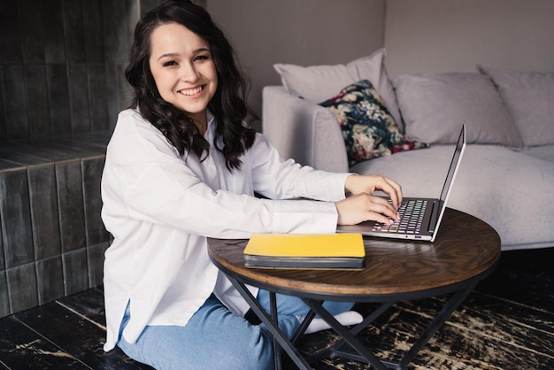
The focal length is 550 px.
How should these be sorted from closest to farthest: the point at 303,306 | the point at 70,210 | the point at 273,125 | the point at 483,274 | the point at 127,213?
the point at 483,274 → the point at 127,213 → the point at 303,306 → the point at 70,210 → the point at 273,125

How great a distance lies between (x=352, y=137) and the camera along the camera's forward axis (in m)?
2.46

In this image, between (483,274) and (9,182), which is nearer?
(483,274)

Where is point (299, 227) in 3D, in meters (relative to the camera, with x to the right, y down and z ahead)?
(0.05, 0.10, 1.29)

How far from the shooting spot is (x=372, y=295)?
101cm

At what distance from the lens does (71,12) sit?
260 centimetres

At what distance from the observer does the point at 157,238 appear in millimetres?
1443

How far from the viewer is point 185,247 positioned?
1448 millimetres

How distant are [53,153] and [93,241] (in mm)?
383

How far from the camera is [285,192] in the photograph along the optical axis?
175 cm

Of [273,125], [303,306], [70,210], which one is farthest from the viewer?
[273,125]

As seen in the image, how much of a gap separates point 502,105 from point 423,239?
6.55ft

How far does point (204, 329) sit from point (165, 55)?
0.71 meters

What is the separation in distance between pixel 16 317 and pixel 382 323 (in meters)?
1.29

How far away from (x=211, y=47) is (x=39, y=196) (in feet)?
3.10

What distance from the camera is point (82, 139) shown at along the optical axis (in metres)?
2.54

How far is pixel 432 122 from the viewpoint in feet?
9.13

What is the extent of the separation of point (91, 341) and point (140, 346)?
0.39 meters

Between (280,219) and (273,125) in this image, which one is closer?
(280,219)

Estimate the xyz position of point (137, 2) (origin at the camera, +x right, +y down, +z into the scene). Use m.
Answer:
(-0.60, -0.79, 2.38)

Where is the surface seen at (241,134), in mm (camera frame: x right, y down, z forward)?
(-107, -152, 1648)

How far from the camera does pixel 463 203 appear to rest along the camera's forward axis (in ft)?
7.28
